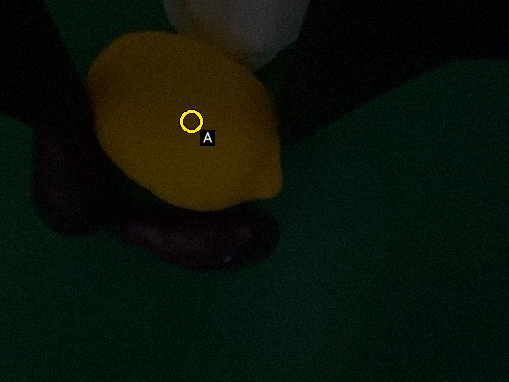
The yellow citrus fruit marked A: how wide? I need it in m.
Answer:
0.050m
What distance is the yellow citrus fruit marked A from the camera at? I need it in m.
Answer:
0.089m
